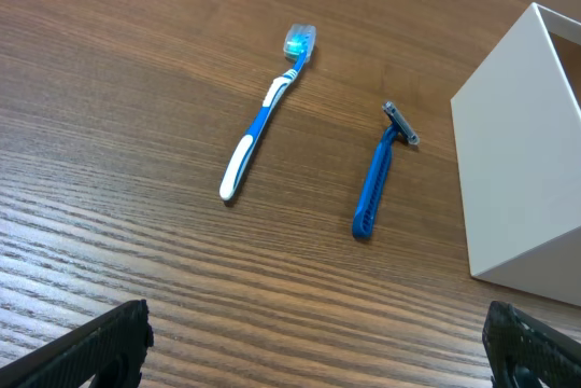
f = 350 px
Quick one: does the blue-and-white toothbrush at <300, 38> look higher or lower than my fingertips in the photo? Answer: The blue-and-white toothbrush at <300, 38> is higher in the photo.
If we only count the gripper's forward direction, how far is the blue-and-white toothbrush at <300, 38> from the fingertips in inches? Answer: About 10.2 in.
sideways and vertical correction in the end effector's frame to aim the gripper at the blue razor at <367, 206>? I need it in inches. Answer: Aligning the claw with the blue razor at <367, 206> in the gripper's own frame takes 1.3 in right and 1.4 in down.
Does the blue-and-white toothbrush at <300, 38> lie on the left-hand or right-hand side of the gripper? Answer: Going by the photo, left.
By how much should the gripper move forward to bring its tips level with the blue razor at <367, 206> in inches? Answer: I'd say 5.3 in.
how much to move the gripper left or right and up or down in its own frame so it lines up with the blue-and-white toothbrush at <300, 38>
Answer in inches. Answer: The gripper should go 0.6 in left and 2.4 in up.
